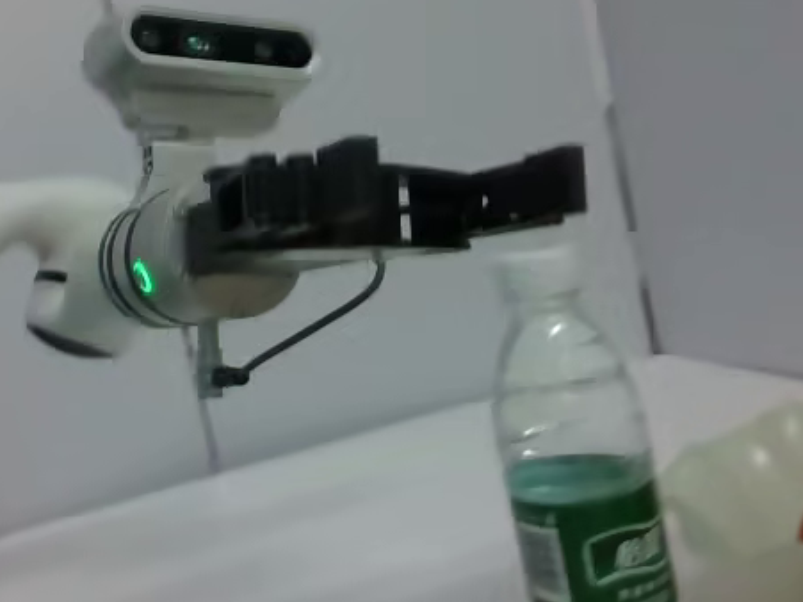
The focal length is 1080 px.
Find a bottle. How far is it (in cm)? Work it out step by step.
Position in the image: (574, 447)
Endpoints: (508, 485), (652, 457)
Apparent span = sqrt((652 - 508)**2 + (485 - 457)**2) = 147 px
Real span ~ 5.7 cm
Distance = focal length * real span / apparent span = 1080 * 5.7 / 147 = 41.9 cm
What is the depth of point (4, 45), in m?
0.83
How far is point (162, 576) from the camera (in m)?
0.66
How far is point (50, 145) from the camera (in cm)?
84.6
